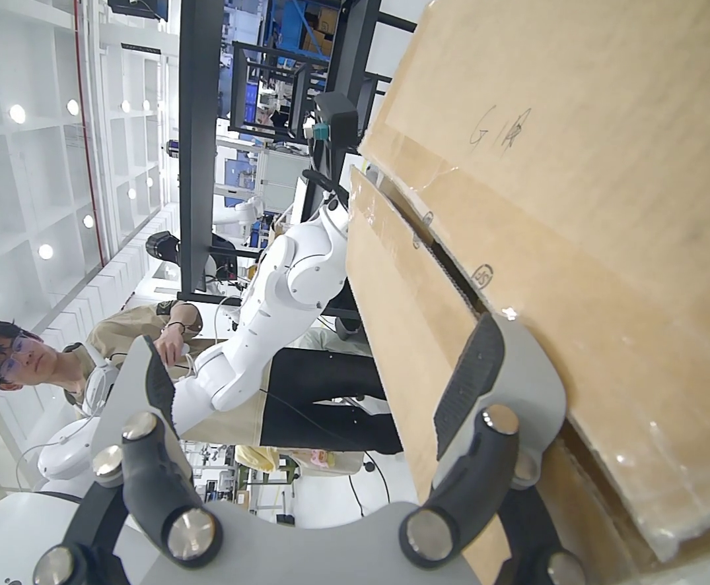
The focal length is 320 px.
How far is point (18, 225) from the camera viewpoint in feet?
11.314

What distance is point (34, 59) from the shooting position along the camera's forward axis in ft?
10.597

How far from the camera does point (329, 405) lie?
3.286 feet

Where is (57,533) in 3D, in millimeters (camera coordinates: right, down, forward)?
(-350, 286, 327)

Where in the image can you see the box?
(574, 186)

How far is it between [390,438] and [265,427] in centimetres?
41.1

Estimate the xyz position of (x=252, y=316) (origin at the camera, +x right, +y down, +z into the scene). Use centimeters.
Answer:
(-14.9, 3.8, 46.6)

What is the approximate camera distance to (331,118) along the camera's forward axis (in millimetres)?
300

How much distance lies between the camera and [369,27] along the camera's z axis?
601 millimetres

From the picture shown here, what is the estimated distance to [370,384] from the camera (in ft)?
3.354

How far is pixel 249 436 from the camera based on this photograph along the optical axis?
0.890 meters

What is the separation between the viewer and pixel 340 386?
96.7 cm
